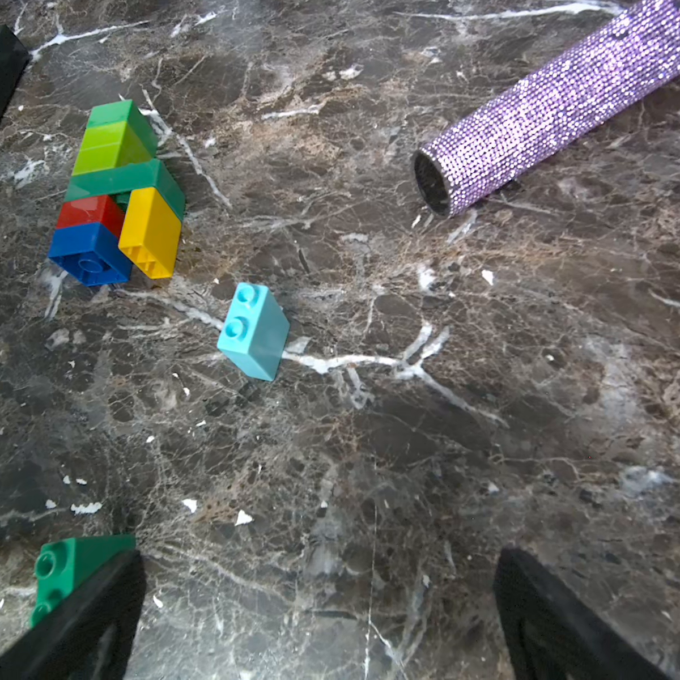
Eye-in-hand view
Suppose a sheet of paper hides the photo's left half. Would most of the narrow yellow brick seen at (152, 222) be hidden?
Yes

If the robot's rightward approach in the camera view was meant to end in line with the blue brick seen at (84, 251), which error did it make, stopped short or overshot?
Overshot

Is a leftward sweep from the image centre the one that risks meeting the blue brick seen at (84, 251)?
Yes

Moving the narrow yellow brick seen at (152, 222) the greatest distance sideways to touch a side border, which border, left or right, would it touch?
Right

